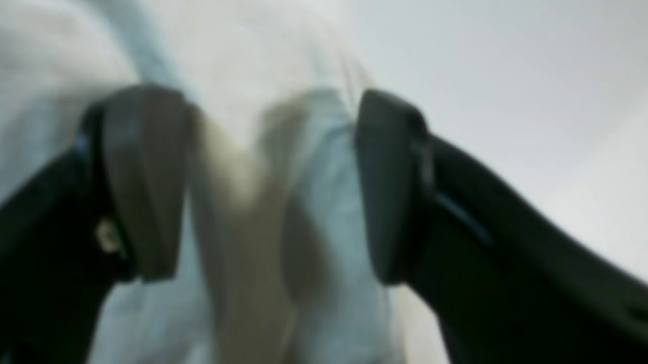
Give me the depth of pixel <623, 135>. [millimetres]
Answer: The depth is 151 millimetres.
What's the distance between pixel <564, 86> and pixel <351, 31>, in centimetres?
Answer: That's roughly 6.8 centimetres.
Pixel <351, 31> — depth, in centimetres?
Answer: Roughly 14.2 centimetres.
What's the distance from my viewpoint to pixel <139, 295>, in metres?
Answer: Close to 0.112 metres.
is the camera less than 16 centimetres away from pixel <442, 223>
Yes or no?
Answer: yes
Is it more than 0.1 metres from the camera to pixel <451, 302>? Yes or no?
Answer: no
